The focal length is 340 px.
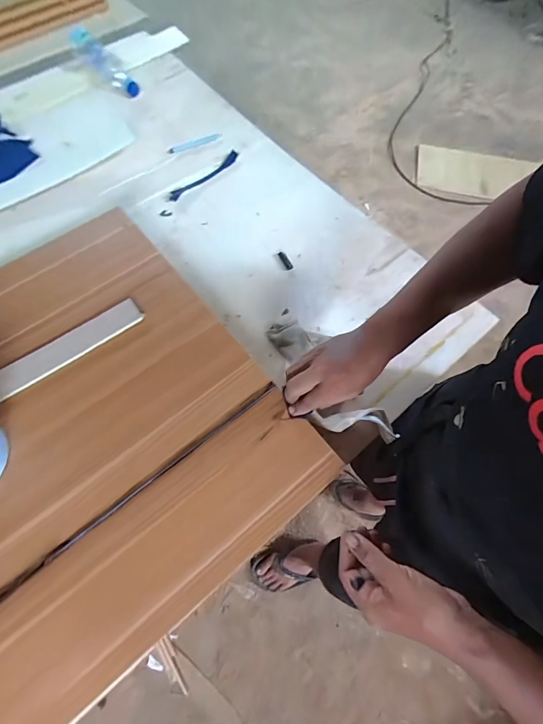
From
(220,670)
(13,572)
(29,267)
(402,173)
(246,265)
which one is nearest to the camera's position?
(13,572)

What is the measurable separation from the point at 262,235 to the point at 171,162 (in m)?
0.321

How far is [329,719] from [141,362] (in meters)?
1.422

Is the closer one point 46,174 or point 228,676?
point 46,174

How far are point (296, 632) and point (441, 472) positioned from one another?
4.036 feet

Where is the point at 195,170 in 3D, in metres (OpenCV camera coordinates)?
(-0.192, -0.489, 0.878)

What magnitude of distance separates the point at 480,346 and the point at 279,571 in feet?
3.514

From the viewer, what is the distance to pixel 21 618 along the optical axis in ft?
1.316

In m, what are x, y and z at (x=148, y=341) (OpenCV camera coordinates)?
(-0.196, -0.032, 0.551)

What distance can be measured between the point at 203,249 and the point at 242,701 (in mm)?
1445

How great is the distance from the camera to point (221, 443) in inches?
19.16

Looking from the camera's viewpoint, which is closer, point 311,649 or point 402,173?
point 311,649

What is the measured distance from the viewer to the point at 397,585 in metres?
0.344

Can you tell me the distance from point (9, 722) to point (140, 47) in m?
1.476

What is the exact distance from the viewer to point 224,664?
118.1 cm

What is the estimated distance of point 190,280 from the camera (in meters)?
0.733

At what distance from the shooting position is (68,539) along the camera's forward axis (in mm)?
437

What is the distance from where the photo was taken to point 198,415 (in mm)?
501

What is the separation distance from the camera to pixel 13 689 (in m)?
0.379

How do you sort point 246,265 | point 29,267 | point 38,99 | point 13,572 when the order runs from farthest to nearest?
point 38,99 > point 246,265 > point 29,267 > point 13,572

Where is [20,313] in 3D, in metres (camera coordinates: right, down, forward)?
(-0.396, -0.076, 0.543)

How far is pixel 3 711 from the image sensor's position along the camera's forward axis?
37.3cm

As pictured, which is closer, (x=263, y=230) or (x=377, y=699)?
(x=263, y=230)
